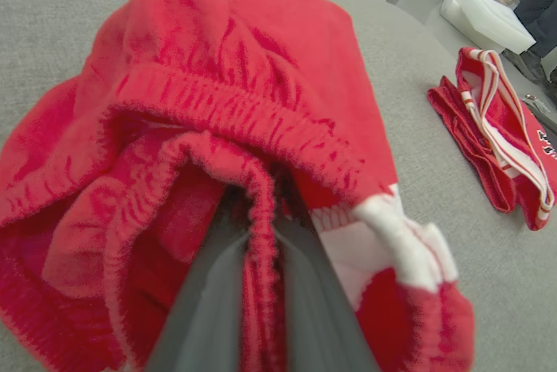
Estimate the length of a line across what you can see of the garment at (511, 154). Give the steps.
Physical size ≈ 14.8 cm
Edges: (456, 70), (549, 213)
Size in the image = √((549 - 456)² + (213 - 70)²) = 171 px
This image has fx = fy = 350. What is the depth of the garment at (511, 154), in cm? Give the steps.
Depth = focal length · physical size / size in the image = 350 · 14.8 / 171 = 30.3 cm
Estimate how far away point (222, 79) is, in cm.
8.9
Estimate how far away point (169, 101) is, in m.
0.082
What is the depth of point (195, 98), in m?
0.082
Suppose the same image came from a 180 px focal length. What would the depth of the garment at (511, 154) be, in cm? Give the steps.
Depth = focal length · physical size / size in the image = 180 · 14.8 / 171 = 15.6 cm
